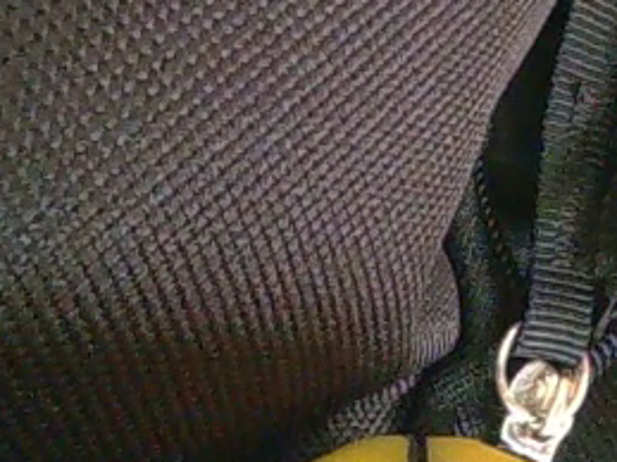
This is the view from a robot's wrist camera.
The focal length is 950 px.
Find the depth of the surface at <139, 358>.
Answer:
0.07 m
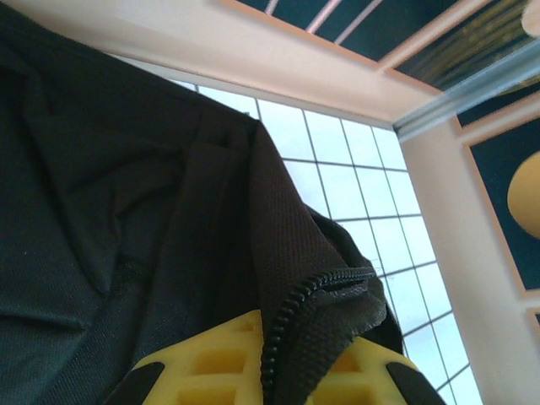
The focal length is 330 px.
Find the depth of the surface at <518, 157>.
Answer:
0.64 m
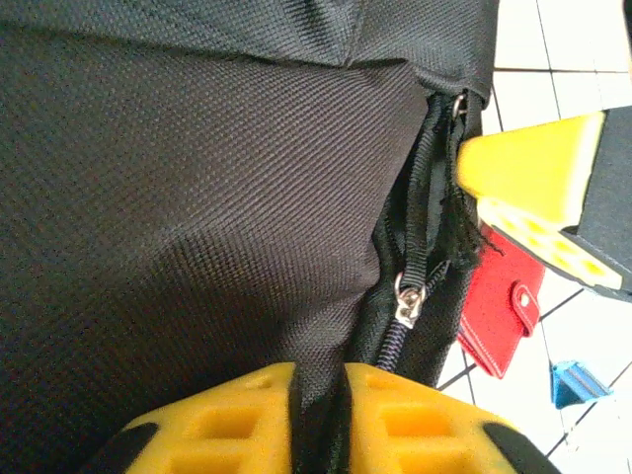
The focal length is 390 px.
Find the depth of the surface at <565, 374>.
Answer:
0.31 m
